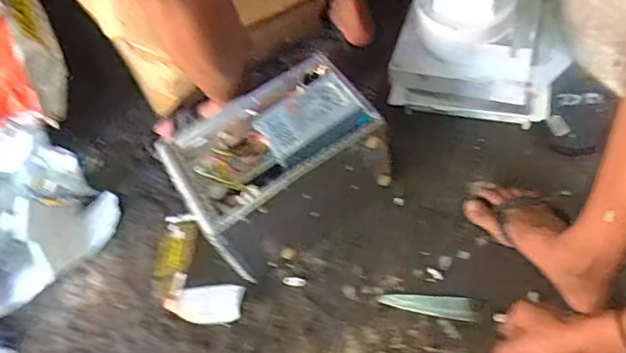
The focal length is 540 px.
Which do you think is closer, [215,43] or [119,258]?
[215,43]

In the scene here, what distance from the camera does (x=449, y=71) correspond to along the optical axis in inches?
35.24

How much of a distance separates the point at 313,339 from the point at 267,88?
381 mm

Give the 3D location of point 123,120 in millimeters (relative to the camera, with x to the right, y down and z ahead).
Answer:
(-357, -108, 1064)

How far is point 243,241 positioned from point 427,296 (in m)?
0.298

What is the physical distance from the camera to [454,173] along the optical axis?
2.942 ft

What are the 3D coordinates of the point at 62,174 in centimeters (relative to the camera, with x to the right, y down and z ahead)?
(-44.5, -0.6, 102.5)

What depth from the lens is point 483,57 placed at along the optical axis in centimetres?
85.7

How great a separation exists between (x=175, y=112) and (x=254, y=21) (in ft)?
0.779

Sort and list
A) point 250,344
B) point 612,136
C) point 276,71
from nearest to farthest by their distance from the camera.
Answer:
point 612,136 → point 250,344 → point 276,71

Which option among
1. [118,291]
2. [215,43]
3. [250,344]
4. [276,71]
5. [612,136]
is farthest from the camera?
[276,71]

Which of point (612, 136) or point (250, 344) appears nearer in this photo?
point (612, 136)

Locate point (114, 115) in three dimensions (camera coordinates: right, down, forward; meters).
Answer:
(-0.373, -0.118, 1.065)

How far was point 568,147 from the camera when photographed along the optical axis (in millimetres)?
862

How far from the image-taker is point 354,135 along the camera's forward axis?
744 millimetres

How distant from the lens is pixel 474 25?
833 millimetres

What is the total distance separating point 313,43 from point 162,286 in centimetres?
54.9

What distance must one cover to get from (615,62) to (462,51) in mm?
262

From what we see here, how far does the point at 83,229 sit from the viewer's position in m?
0.974

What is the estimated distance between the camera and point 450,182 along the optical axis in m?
0.892

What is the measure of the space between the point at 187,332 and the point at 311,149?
13.42 inches

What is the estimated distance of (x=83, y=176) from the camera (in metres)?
1.025

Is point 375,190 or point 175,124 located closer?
point 375,190
